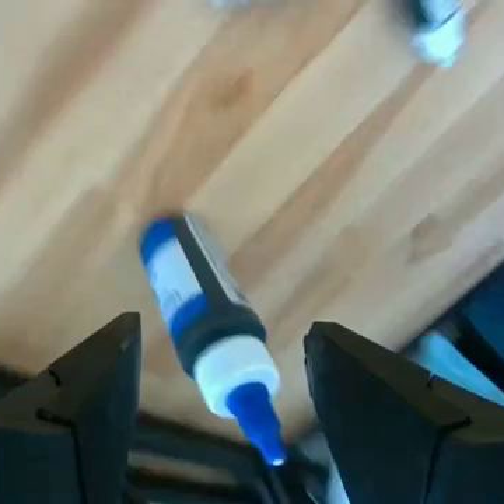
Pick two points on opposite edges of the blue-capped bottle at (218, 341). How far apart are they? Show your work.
Actual size ≈ 3.6 cm
Edges: (178, 357), (263, 324)
Size in the image = √((263 − 178)² + (357 − 324)²) = 91 px
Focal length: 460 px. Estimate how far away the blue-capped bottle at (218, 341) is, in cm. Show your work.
Depth = focal length × actual size / size in the image = 460 × 3.6 / 91 = 18.2 cm
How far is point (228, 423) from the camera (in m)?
0.37
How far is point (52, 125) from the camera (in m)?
0.20
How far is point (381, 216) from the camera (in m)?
0.30
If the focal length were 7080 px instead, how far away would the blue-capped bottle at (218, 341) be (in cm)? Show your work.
Depth = focal length × actual size / size in the image = 7080 × 3.6 / 91 = 280.1 cm
